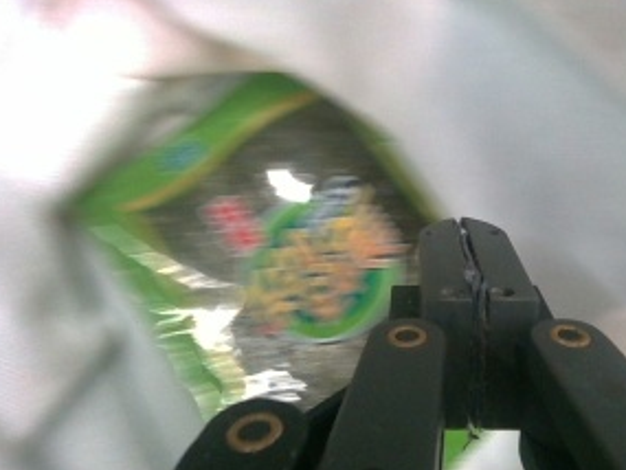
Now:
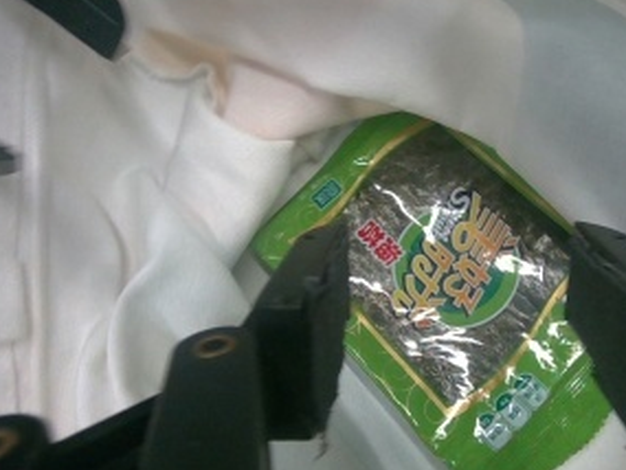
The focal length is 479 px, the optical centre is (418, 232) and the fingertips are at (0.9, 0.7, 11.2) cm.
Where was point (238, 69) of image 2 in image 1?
out of view
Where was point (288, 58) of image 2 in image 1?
out of view
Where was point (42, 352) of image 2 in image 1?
out of view
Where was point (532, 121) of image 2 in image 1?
[435, 117]
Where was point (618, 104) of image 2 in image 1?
[530, 116]
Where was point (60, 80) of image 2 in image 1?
out of view
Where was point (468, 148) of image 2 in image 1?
[360, 135]
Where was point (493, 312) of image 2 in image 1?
[350, 327]
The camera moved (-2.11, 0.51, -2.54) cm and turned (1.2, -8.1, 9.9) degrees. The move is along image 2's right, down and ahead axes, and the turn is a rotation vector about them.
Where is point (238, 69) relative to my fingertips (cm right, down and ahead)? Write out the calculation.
Match in image 1: out of view, so can't triangulate
Depth by eye ≈ 18.6 cm
Right of the camera = (x − centre x) × depth / focal length = (238 − 418) × 18.6 / 479 = -7.0 cm
Down from the camera = (y − centre y) × depth / focal length = (69 − 232) × 18.6 / 479 = -6.3 cm
From the fingertips = (right, down, depth) − fingertips = (-7.0, -6.3, 18.6) − (0.9, 0.7, 11.2) = (-7.9, -7.0, 7.4) cm
Between the fingers? no
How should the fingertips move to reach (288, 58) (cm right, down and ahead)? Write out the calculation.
Match in image 1: out of view, so can't triangulate
Depth by eye ≈ 17.4 cm
Right of the camera = (x − centre x) × depth / focal length = (288 − 418) × 17.4 / 479 = -4.7 cm
Down from the camera = (y − centre y) × depth / focal length = (58 − 232) × 17.4 / 479 = -6.3 cm
From the fingertips = (right, down, depth) − fingertips = (-4.7, -6.3, 17.4) − (0.9, 0.7, 11.2) = (-5.6, -7.0, 6.2) cm
Between the fingers? no
